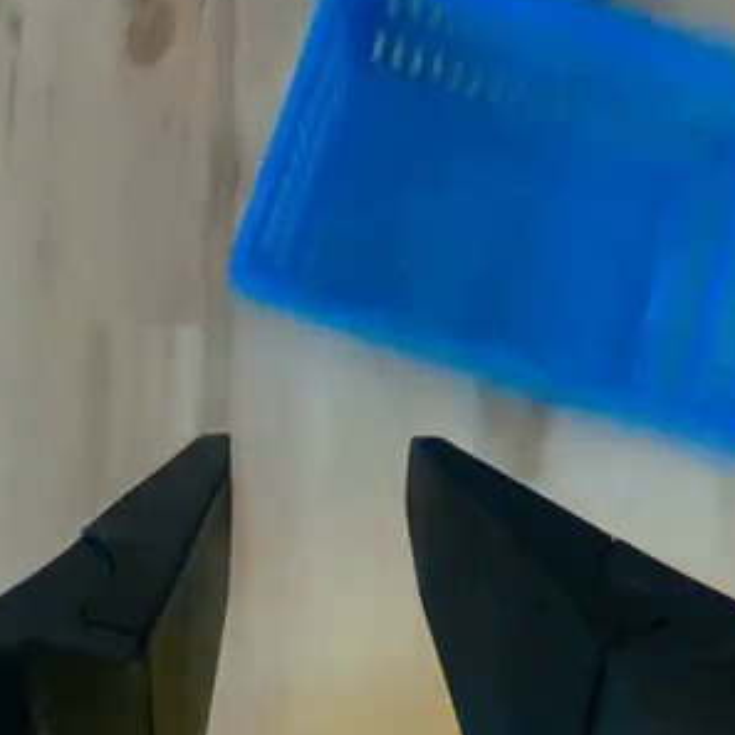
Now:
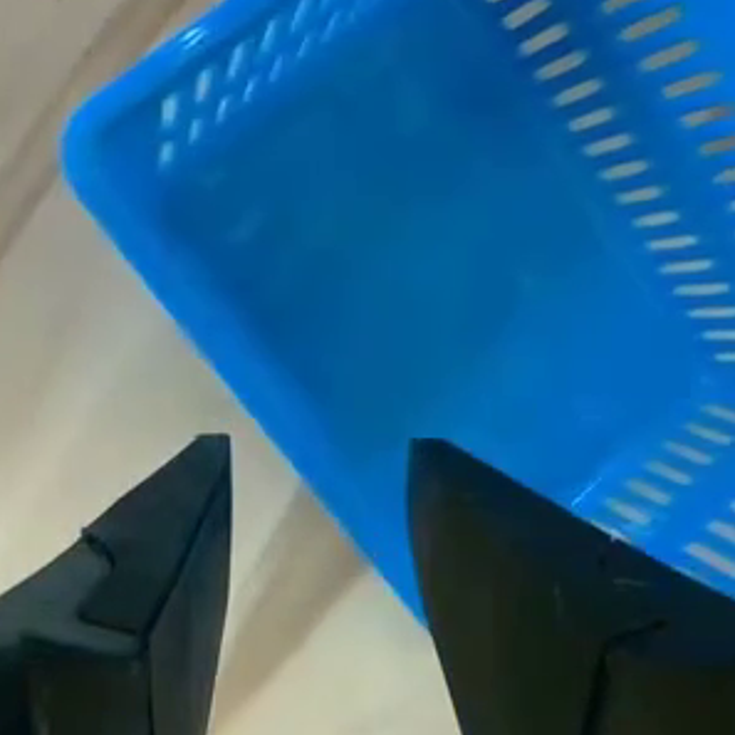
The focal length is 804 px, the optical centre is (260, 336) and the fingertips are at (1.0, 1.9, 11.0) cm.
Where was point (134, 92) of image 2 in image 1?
[258, 209]
